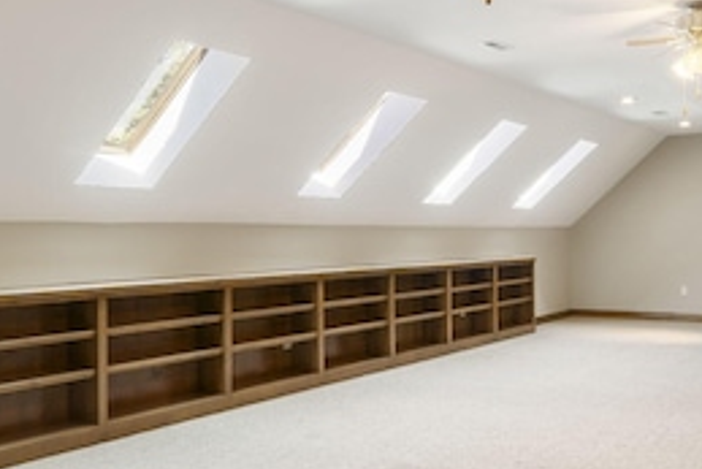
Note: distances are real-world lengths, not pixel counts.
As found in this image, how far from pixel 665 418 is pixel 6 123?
4.26 meters

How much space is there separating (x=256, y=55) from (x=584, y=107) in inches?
163

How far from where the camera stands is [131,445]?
199 inches

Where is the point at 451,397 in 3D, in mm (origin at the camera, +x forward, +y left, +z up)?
(6181, -756, -1189)

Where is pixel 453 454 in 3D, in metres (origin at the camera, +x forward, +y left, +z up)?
(4.62, -0.58, -1.20)

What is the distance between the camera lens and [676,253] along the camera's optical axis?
10468 millimetres

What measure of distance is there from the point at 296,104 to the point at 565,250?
643cm

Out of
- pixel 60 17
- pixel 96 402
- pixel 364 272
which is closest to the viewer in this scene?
pixel 60 17

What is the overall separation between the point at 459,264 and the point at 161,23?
4514 mm

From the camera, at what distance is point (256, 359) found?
668 centimetres

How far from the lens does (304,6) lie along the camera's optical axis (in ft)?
16.7

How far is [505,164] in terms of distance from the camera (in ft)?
28.3

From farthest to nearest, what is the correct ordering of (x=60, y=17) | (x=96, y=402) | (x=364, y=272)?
(x=364, y=272) → (x=96, y=402) → (x=60, y=17)

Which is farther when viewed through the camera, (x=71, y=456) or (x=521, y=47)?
(x=521, y=47)

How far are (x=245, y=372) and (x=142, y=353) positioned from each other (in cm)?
93

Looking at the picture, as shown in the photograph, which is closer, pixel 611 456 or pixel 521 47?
pixel 611 456

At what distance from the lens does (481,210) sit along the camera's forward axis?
936cm

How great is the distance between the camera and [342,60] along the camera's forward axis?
5.82 m

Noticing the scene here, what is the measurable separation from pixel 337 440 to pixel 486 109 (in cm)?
359

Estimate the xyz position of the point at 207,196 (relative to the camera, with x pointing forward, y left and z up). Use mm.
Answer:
(6272, 1003, 277)

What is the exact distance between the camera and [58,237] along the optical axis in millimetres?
5590

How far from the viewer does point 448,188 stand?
8698 mm

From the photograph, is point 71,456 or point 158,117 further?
point 158,117
